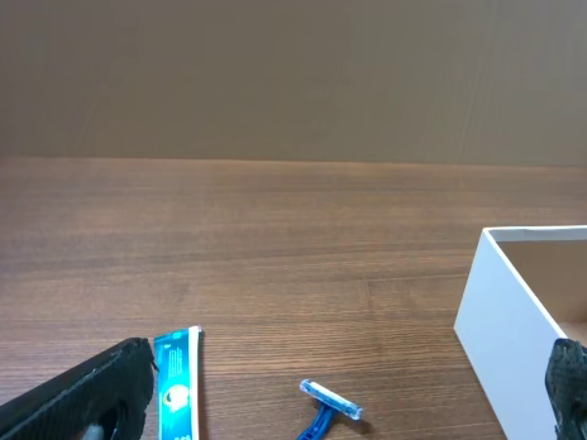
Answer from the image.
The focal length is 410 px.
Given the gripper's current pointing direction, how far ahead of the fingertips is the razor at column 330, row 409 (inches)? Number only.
4.4
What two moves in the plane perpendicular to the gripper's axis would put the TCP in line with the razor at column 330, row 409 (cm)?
left 1.4; down 15.9
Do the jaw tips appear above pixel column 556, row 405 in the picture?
yes
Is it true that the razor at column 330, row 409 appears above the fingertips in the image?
no
